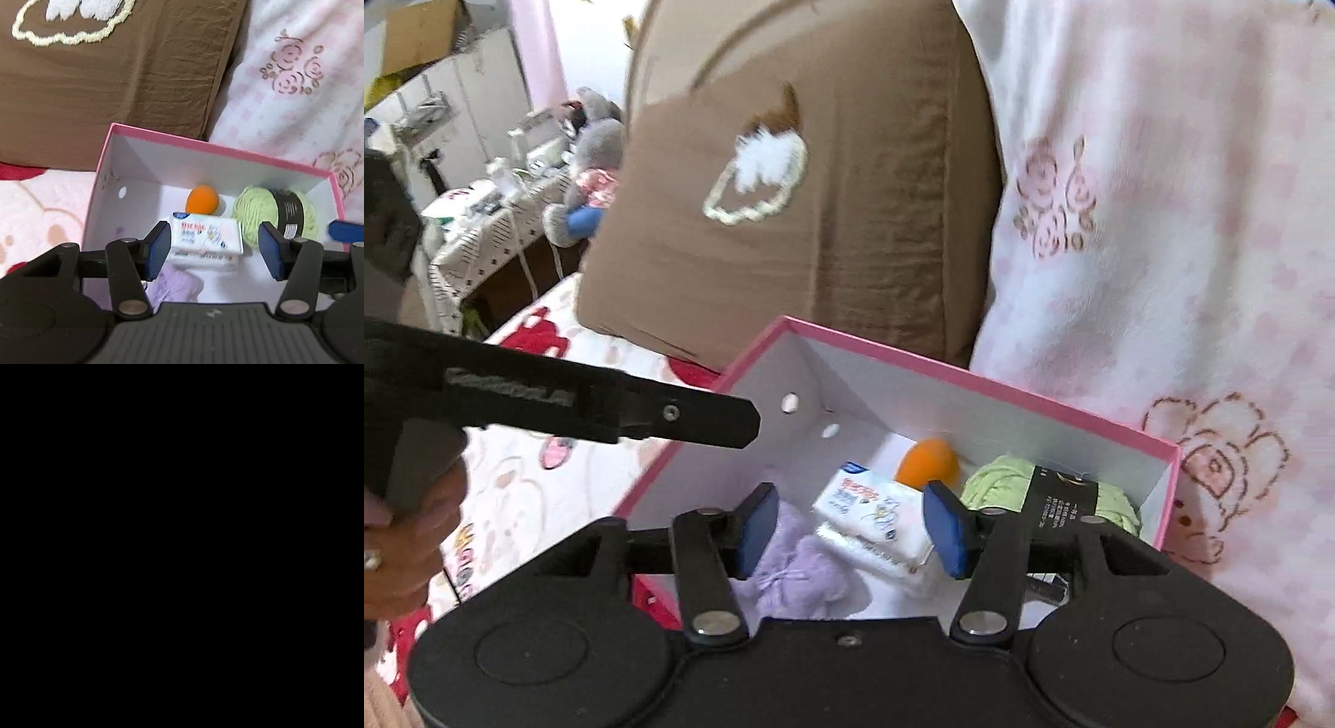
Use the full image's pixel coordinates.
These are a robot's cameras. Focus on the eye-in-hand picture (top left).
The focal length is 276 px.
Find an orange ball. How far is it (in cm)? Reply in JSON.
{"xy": [202, 198], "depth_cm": 34.3}
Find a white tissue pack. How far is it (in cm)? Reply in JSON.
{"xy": [205, 238], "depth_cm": 29.5}
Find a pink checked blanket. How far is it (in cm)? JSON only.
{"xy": [356, 83], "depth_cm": 28.6}
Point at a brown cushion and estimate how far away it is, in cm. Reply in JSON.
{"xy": [80, 65], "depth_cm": 26.3}
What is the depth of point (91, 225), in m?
0.237
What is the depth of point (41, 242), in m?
0.271
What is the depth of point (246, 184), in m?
0.369
